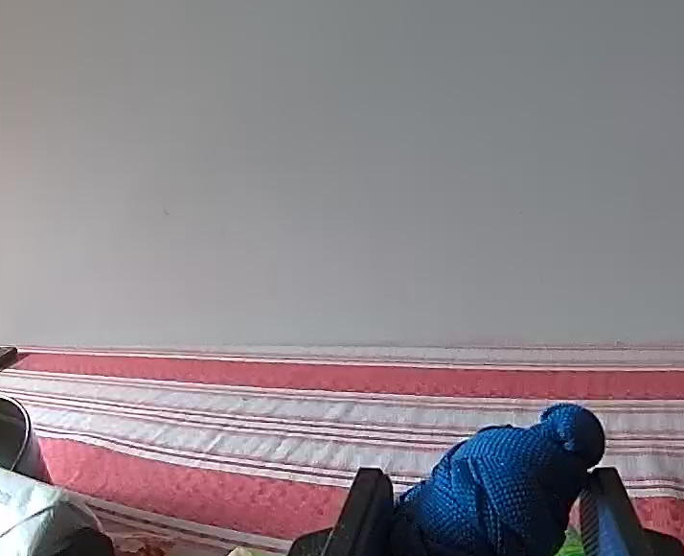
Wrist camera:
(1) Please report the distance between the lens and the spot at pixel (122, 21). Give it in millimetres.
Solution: 529
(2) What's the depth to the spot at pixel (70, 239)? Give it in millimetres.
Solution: 617
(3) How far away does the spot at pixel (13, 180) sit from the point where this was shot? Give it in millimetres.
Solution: 631
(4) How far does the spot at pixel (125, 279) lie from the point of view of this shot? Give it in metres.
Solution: 0.602
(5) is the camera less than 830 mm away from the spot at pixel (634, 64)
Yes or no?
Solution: Yes.
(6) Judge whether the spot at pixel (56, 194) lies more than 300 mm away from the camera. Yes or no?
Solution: Yes.
